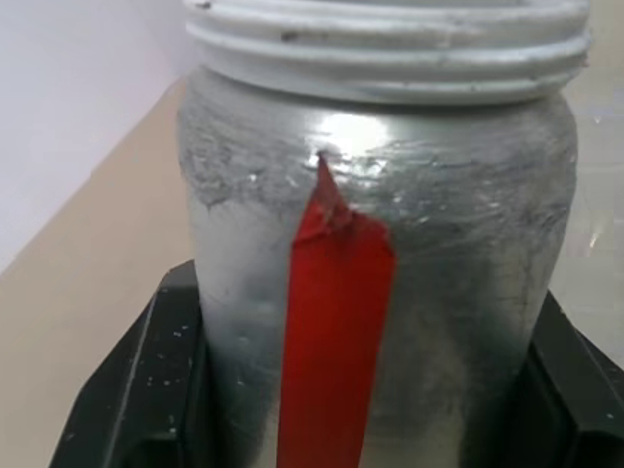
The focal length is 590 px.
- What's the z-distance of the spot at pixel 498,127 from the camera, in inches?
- 2.2 inches.
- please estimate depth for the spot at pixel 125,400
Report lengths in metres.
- It's 0.059 metres away.
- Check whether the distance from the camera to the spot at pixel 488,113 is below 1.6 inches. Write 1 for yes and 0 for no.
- 0
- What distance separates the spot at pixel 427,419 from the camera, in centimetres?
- 6.2 centimetres from the camera.
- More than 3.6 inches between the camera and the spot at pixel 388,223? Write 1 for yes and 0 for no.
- 0
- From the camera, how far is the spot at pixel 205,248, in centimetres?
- About 6.1 centimetres.
